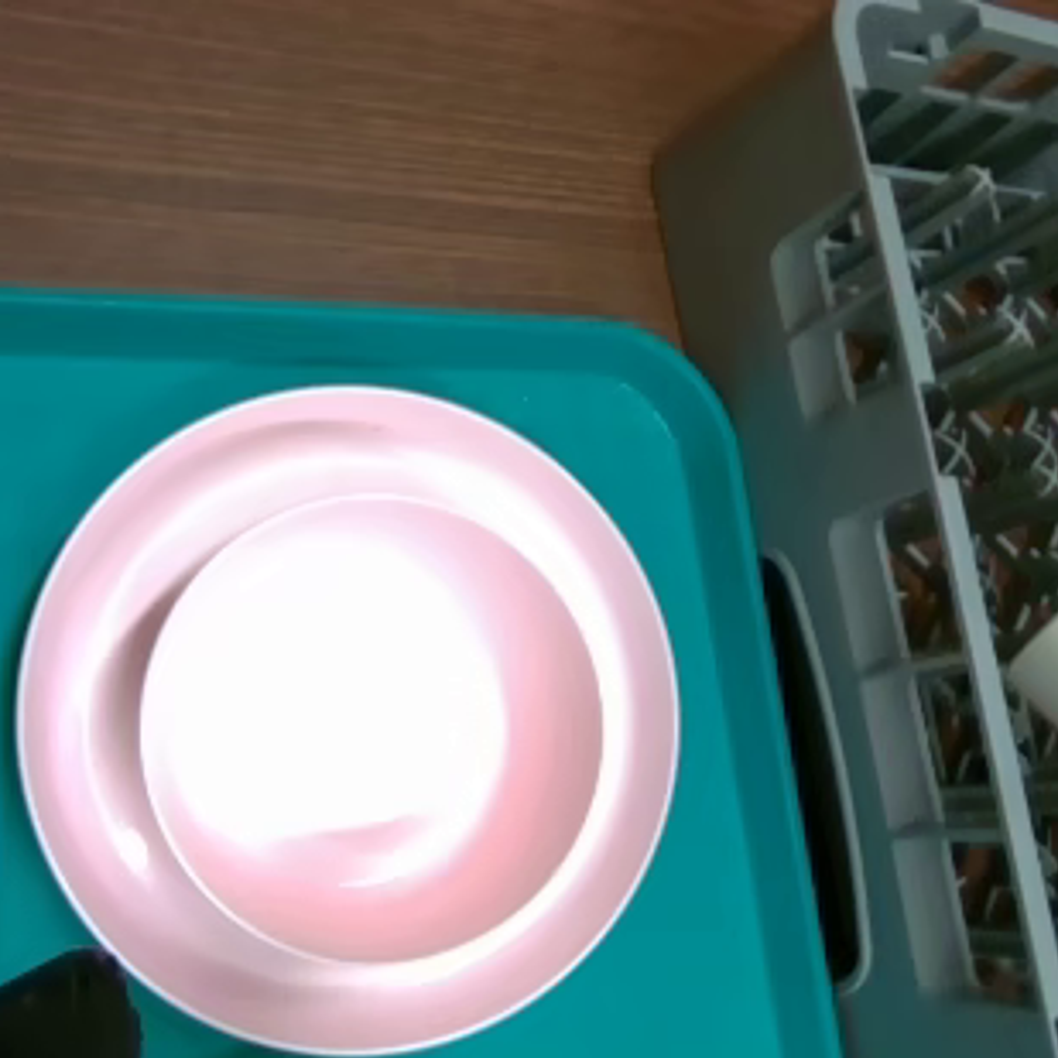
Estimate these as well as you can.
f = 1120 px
**What's the minimum gripper opening that fits around the pale pink plate at pixel <412, 635>, in centimetres?**
18.3

